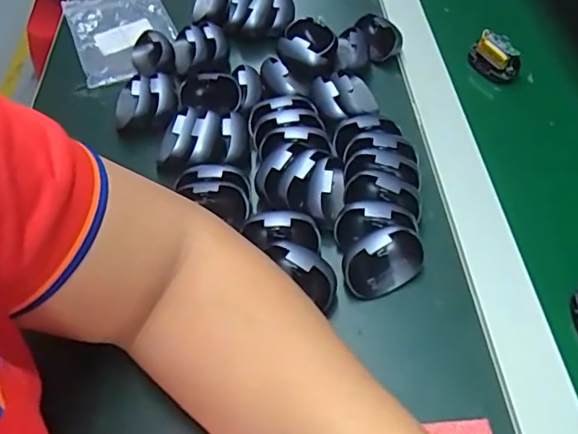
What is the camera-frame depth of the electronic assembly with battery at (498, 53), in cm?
51.4
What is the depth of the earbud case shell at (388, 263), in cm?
37.0
